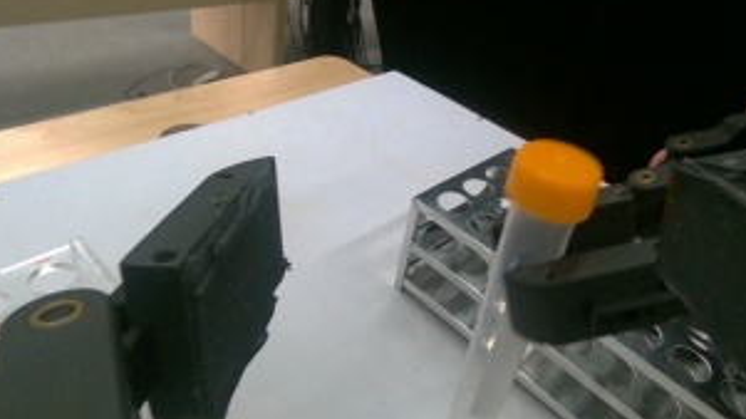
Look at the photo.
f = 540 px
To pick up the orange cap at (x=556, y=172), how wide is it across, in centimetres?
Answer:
2.0cm
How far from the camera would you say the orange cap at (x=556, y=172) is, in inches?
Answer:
4.8in
